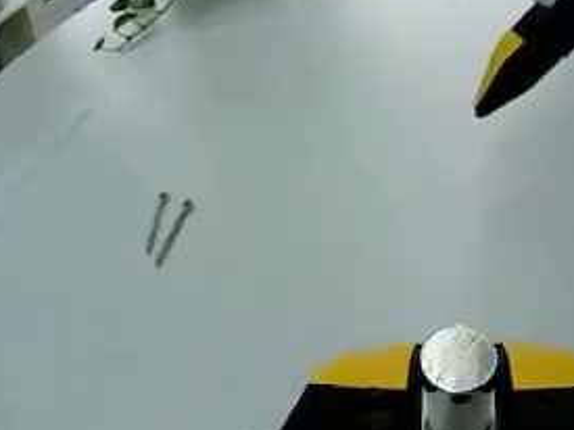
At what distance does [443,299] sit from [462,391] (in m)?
0.103

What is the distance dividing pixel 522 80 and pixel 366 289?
0.445ft

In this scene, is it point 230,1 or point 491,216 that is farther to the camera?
point 230,1

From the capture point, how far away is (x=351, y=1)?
524 mm

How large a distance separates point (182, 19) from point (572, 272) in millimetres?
654

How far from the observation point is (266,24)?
52.5cm

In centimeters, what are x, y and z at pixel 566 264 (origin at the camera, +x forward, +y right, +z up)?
(18.3, 13.3, -2.8)

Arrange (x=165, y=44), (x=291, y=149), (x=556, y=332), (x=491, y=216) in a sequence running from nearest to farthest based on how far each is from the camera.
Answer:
(x=556, y=332) < (x=491, y=216) < (x=291, y=149) < (x=165, y=44)

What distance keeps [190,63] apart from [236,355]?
37.8 centimetres

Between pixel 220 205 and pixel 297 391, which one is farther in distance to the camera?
pixel 220 205

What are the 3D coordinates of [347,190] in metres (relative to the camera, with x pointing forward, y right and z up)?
(0.268, 0.037, 0.015)

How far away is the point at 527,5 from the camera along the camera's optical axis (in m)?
0.410

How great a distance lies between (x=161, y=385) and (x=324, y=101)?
246 millimetres

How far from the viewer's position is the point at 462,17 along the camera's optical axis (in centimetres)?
41.2

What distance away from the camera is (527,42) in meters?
0.188

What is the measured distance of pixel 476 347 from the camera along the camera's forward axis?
0.104m

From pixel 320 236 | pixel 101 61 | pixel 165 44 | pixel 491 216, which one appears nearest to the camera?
pixel 491 216

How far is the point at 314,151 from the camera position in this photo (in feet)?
1.004

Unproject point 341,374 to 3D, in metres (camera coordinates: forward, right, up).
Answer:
(0.096, 0.010, -0.036)

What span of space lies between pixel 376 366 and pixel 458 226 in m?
0.145

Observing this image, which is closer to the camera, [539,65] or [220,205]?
[539,65]

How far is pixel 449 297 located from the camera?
0.196m

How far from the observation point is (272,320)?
8.62 inches
